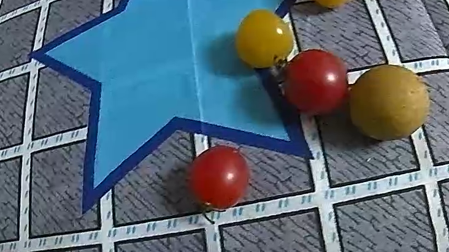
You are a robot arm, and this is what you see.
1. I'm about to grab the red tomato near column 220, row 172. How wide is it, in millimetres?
19 millimetres
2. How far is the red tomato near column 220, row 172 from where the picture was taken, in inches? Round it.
5 inches
